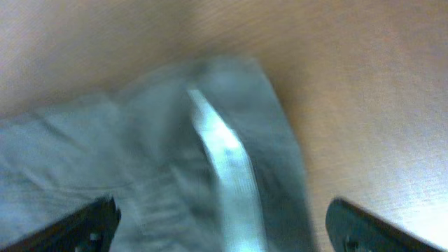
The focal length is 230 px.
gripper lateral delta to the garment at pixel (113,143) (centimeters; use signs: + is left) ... 8.8
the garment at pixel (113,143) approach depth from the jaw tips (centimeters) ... 8.6
